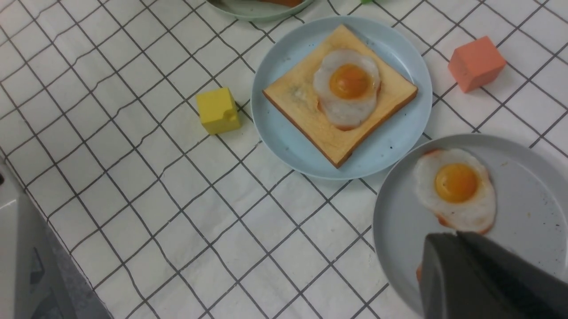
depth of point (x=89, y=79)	48.5 cm
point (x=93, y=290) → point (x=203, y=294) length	11.6 cm
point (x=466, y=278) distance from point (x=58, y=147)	48.7 cm
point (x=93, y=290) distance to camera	41.0 cm
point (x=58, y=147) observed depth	46.3 cm
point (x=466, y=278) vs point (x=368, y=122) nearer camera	Point (x=466, y=278)
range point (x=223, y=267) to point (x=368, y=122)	20.5 cm
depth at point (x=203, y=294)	39.4 cm
